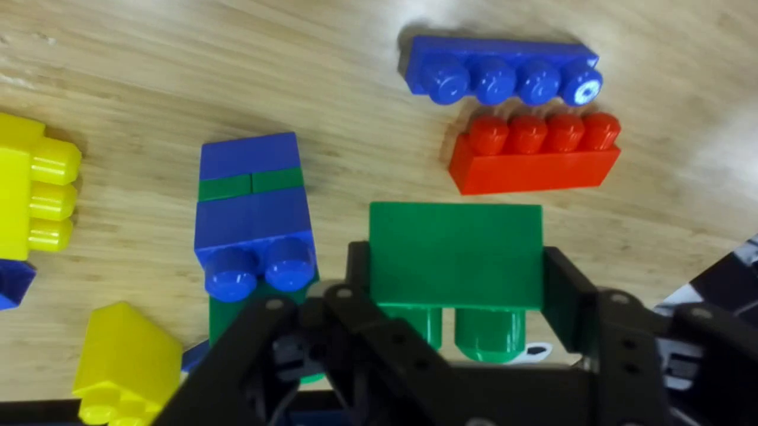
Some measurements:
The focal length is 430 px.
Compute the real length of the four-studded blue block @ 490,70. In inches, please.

5.0 in.

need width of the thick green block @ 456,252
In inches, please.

1.4 in.

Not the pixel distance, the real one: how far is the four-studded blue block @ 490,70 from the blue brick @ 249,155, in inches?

6.4 in.

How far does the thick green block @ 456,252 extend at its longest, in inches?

2.4 in.

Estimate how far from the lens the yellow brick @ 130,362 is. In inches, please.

14.4 in.

